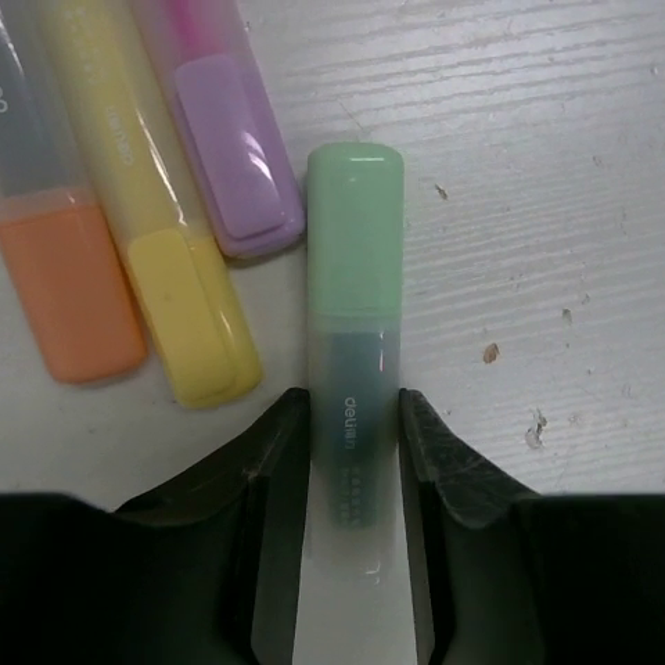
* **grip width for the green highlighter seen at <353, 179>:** 2 centimetres
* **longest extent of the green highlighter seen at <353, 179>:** 10 centimetres
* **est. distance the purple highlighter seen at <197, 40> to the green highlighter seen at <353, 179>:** 5 centimetres
